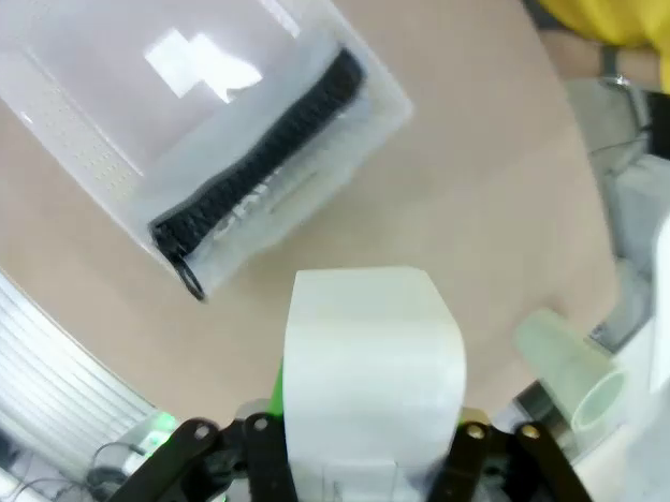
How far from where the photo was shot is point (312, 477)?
94 mm

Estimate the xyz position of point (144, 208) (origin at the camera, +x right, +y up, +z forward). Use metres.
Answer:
(-0.135, 0.031, 0.253)

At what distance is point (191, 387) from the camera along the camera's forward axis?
40.7cm

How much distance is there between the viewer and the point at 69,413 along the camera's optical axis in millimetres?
551

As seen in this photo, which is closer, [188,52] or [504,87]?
[188,52]

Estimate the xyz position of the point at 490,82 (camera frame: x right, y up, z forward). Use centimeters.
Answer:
(15.3, 16.8, 33.9)

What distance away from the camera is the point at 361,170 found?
0.350 m

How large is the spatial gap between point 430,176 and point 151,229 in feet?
0.837

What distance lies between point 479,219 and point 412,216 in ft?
0.258

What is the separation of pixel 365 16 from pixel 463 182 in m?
0.187

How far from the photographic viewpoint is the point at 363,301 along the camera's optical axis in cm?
10.6

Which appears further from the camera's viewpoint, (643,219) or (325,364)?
(643,219)

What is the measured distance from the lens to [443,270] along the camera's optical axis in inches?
16.15

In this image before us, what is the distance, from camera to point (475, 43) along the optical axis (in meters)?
0.321

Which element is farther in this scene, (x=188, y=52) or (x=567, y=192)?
(x=567, y=192)

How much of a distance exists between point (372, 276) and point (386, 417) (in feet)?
0.159

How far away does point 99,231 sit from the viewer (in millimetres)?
320

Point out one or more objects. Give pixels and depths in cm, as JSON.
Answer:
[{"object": "box", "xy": [374, 366], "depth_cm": 8.8}, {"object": "basket", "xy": [88, 124], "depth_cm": 27.5}]
